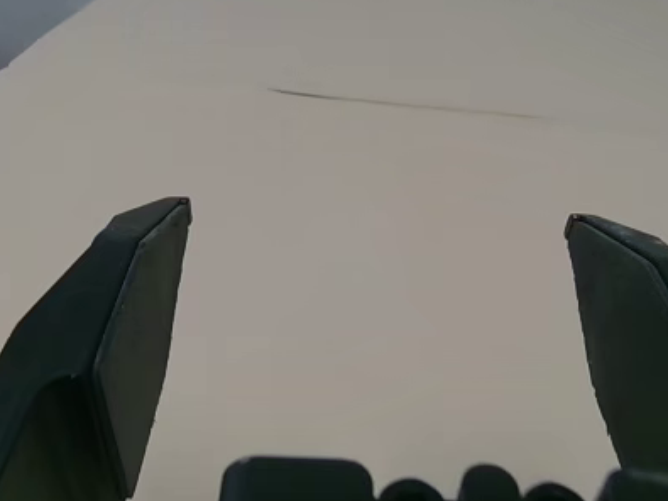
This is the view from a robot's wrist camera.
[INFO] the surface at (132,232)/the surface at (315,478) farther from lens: the surface at (132,232)
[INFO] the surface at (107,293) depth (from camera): 88 mm
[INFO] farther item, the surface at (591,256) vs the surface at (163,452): the surface at (163,452)
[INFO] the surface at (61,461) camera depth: 79 mm
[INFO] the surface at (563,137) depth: 361 mm
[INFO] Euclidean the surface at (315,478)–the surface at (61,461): 33 mm
